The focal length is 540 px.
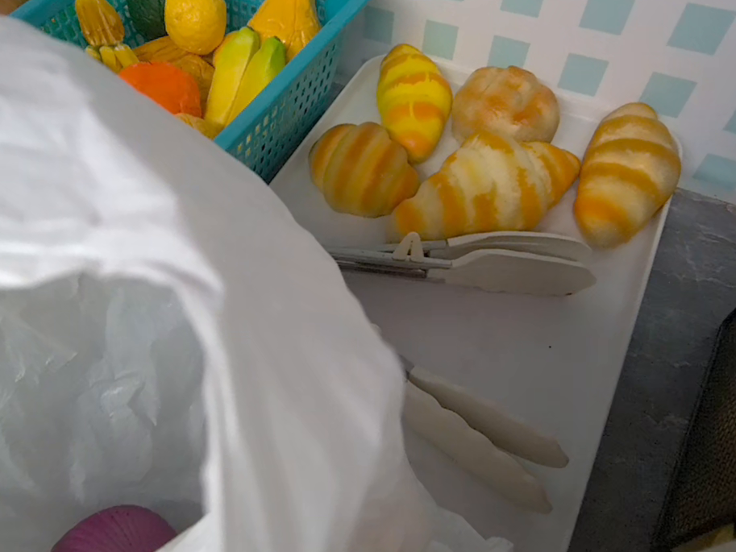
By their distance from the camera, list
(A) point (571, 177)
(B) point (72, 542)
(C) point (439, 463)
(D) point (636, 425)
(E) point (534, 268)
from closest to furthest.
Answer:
(B) point (72, 542) < (C) point (439, 463) < (D) point (636, 425) < (E) point (534, 268) < (A) point (571, 177)

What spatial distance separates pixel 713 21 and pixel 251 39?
0.322 m

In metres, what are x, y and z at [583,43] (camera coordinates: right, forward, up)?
(0.161, 0.469, 0.171)

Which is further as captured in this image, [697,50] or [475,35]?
[475,35]

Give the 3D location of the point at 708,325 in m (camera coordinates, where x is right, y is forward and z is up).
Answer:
(0.213, 0.400, -0.031)

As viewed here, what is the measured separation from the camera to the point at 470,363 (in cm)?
36.8

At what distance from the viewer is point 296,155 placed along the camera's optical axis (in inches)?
18.09

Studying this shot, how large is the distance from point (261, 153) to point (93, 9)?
17.6 cm

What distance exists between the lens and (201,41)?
0.456m

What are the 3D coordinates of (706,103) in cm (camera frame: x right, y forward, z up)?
(24.5, 46.5, 12.1)

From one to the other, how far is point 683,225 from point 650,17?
0.142 meters

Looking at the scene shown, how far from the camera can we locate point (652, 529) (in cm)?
32.5

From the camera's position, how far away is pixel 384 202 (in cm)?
42.3

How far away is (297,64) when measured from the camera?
378mm

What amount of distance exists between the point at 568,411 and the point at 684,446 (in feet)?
0.200

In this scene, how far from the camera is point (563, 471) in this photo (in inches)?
12.86

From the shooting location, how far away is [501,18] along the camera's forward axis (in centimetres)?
47.9

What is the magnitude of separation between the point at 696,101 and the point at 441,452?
0.327m

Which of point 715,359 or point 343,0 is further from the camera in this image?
point 343,0

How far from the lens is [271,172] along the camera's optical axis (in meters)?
0.449

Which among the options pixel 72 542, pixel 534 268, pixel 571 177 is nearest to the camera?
pixel 72 542

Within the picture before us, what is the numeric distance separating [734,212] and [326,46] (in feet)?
1.044

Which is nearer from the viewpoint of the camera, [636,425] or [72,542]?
[72,542]
